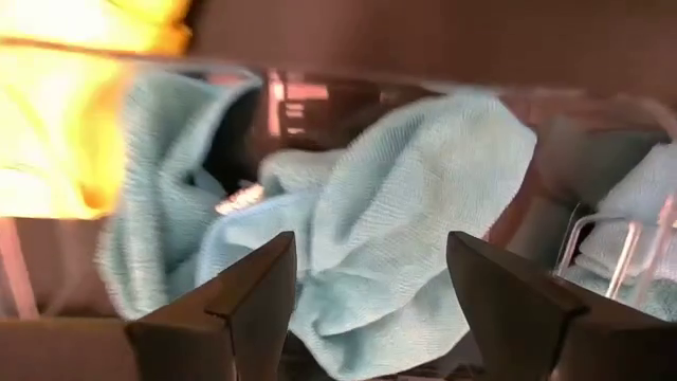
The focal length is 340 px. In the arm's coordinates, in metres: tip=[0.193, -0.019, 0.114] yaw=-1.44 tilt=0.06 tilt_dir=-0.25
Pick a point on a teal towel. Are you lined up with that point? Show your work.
Teal towel: pixel (402, 222)
Where the gripper would land: (361, 203)
Error right in the image ≈ 0.020 m
Error up in the image ≈ -0.009 m
Image right, in the arm's axes = (cos(yaw), sin(yaw)) = (cos(-1.44), sin(-1.44)) = (0.130, -0.991)
Image up, in the arm's axes = (-sin(yaw), cos(yaw)) = (0.991, 0.130)
Move = error right × image right + error up × image up = 0.020 × (0.130, -0.991) + (-0.009) × (0.991, 0.130) = (-0.006, -0.021) m
Goal = tip + move = (0.193, -0.019) + (-0.006, -0.021) = (0.187, -0.040) m
Length of the move = √((-0.006)² + (-0.021)²) = 0.022 m
Lined up (within 0.02 m)? 0.022 ≥ 0.02, so no
